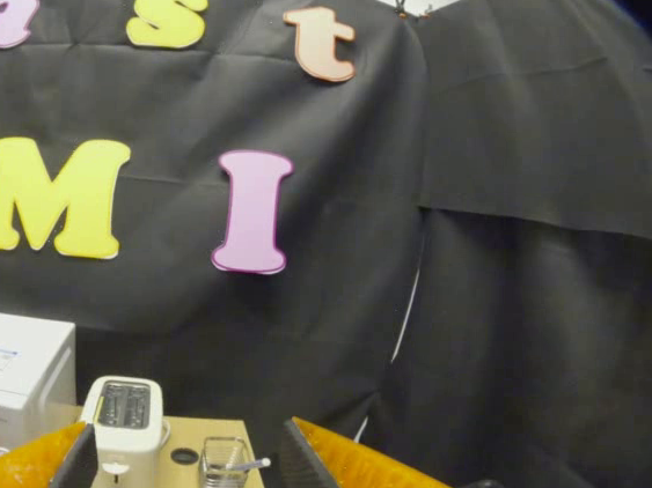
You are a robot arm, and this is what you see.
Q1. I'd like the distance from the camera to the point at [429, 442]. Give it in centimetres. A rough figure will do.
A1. About 75cm.

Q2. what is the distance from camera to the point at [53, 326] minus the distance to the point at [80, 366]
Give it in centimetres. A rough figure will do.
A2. About -19cm.

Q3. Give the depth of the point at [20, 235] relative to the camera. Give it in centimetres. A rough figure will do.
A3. About 62cm.

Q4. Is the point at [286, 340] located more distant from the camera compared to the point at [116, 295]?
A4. Yes.

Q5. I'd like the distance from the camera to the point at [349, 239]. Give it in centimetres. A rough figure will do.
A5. About 92cm.

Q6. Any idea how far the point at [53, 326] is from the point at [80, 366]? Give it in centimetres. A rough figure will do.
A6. About 28cm.

